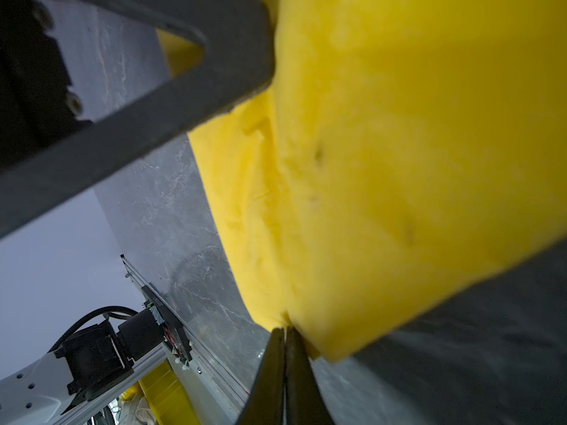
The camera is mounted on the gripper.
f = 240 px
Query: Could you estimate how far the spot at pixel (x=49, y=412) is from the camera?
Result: Estimated at 289 mm.
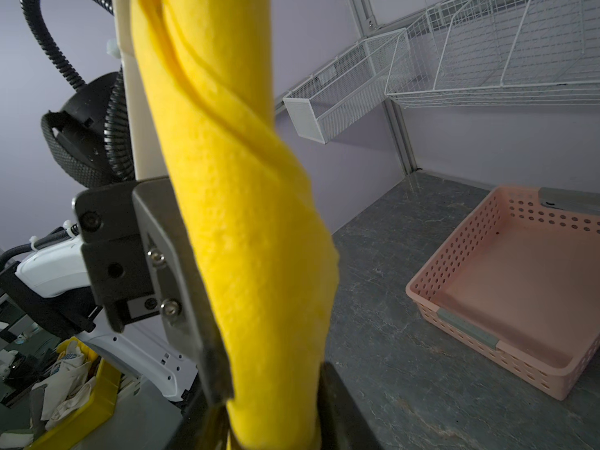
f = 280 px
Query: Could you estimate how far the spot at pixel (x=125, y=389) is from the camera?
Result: Estimated at 751 mm.
